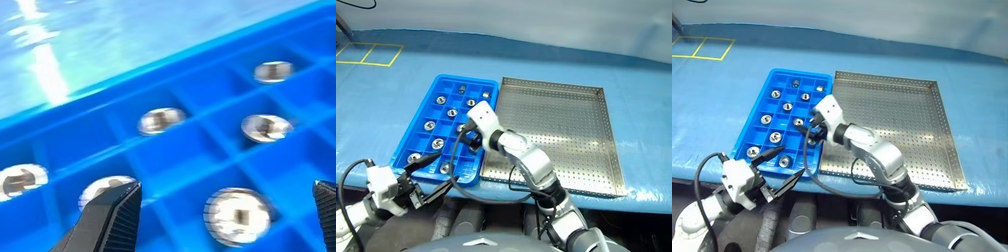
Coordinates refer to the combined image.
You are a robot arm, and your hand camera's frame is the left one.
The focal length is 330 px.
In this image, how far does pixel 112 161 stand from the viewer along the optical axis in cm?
19.9

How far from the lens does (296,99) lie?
0.764 ft

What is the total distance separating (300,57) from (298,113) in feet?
0.20

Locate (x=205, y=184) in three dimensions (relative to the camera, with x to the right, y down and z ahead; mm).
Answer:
(22, 34, 185)

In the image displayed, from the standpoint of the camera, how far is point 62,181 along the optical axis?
7.55 inches

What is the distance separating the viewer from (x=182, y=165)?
0.22 metres

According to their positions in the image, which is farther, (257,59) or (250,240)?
(257,59)

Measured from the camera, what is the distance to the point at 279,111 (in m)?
0.22

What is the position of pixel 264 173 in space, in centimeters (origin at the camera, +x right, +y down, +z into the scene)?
(6.0, 2.9, 19.9)

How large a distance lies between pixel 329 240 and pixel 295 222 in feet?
0.22

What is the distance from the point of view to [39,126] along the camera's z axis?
0.22m

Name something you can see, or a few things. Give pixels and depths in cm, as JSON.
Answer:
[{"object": "roller", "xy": [237, 214], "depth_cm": 17.3}]

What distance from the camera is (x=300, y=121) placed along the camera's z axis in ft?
0.67

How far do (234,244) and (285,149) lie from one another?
6.9 centimetres

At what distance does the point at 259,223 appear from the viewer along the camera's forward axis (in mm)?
166

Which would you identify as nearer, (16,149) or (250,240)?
(250,240)

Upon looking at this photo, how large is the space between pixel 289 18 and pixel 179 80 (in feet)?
0.32
